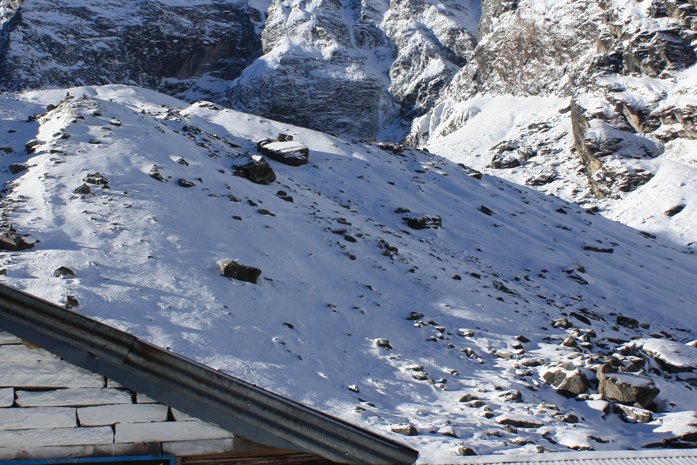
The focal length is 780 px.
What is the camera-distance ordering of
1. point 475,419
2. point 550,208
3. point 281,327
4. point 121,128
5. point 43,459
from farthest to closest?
point 550,208
point 121,128
point 281,327
point 475,419
point 43,459

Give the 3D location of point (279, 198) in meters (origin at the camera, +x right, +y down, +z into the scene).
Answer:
(-3.33, -1.65, 36.83)

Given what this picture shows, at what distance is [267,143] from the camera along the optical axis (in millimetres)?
46066

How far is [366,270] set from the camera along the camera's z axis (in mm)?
31160

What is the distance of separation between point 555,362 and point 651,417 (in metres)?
3.94

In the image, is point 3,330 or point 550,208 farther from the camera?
point 550,208

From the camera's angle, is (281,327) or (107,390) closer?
(107,390)

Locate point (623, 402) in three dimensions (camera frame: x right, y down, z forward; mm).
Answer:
(7400, 4544, 22334)

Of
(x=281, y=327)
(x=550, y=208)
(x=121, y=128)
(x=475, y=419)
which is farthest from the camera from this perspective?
(x=550, y=208)

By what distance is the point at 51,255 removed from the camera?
2518cm

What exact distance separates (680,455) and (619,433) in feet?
17.2

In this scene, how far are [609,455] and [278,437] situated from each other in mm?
11273

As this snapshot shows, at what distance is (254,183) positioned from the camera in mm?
38254

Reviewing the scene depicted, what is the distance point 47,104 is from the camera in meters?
48.2

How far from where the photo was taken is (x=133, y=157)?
36368mm

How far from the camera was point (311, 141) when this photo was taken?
50.5 meters

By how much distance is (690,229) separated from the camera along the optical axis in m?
61.9

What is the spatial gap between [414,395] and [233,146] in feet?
87.2

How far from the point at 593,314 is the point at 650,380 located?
790 cm

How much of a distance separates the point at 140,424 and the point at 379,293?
23826mm

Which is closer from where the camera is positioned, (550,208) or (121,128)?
(121,128)

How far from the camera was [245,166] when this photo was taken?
39326mm

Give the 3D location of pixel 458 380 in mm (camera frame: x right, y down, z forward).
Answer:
(3146, 4246, 23451)
